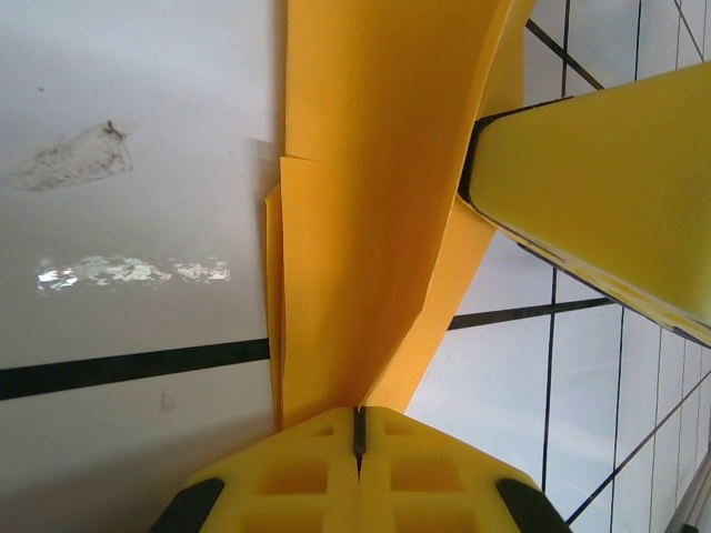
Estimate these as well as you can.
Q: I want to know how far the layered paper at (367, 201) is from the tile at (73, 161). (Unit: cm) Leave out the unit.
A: 5.0
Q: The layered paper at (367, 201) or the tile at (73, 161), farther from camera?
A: layered paper
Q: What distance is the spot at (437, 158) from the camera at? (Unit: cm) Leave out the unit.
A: 8.0
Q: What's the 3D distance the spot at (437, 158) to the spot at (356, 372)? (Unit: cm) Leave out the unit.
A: 4.6
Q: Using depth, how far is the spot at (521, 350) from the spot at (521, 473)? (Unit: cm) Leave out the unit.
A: 9.9
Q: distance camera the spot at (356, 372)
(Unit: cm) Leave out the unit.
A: 9.2
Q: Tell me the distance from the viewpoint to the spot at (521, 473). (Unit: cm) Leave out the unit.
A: 6.5
